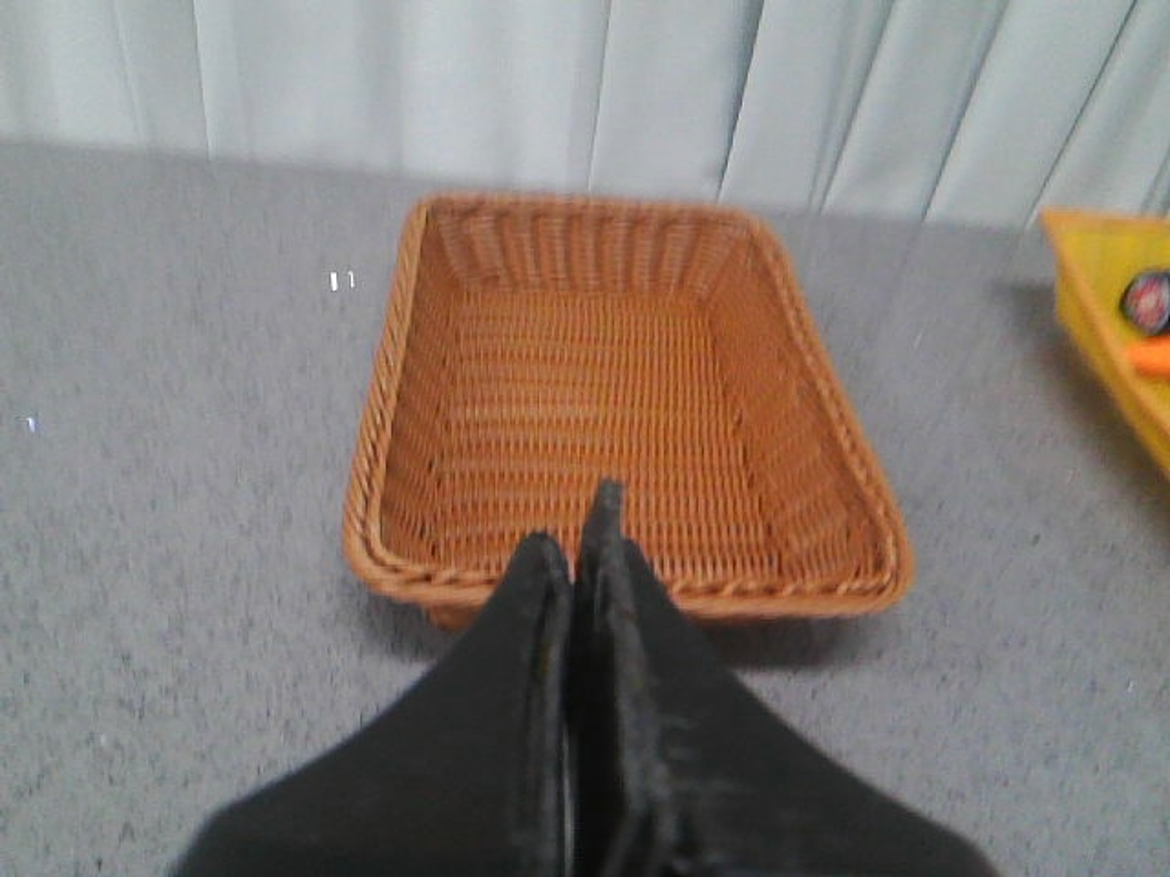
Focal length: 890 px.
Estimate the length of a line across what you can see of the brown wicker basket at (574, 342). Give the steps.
True size: about 24.3 cm
Edge pixels: (364, 412), (844, 403)
Size in pixels = sqrt((844 - 364)^2 + (412 - 403)^2) = 480 px
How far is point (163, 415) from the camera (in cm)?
50.0
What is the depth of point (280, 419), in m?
0.506
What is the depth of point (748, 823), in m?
0.059
